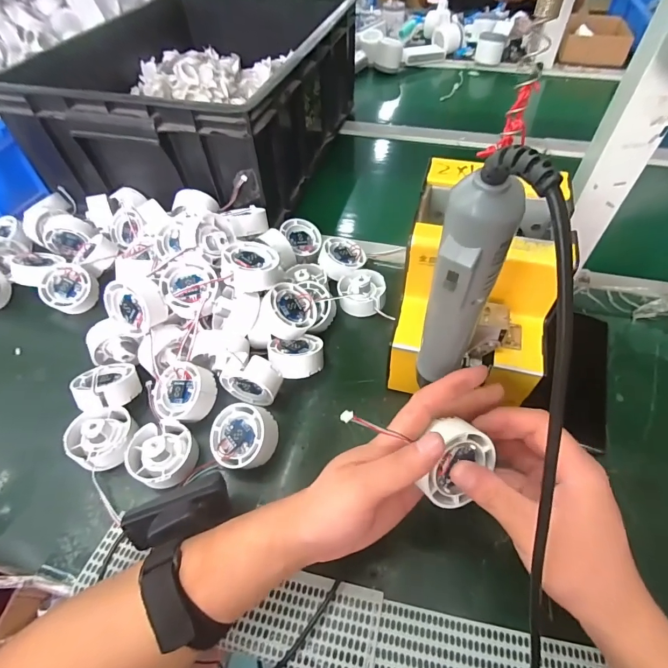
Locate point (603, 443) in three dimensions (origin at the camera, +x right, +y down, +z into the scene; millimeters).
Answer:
(245, 100, 344)

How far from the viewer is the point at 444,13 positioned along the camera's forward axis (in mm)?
936

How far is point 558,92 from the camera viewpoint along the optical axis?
0.902 m

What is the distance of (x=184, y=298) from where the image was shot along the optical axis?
1.290 feet

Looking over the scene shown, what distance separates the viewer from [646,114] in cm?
31.3

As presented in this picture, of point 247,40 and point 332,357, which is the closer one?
point 332,357

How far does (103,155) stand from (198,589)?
51.9cm

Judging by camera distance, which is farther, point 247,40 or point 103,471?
point 247,40

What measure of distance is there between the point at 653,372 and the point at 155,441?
481mm

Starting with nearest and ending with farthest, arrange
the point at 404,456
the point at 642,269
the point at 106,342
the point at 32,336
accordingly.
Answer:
the point at 404,456 → the point at 106,342 → the point at 32,336 → the point at 642,269

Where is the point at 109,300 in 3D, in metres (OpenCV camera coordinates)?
(-0.212, -0.031, 0.381)

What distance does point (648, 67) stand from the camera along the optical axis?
29.2 cm

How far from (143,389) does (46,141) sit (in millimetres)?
369

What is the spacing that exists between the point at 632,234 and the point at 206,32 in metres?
1.724

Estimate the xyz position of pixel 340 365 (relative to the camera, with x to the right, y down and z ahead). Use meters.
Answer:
(0.008, 0.033, 0.402)

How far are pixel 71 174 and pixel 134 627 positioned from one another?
0.562 meters

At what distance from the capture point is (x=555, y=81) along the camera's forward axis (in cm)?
90.1

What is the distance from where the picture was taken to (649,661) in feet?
0.636

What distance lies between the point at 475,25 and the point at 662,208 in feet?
3.493

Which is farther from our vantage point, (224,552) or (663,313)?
(663,313)

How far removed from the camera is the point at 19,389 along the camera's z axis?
0.413 meters

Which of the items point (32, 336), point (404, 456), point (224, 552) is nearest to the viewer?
point (404, 456)

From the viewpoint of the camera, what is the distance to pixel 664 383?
37.8 cm
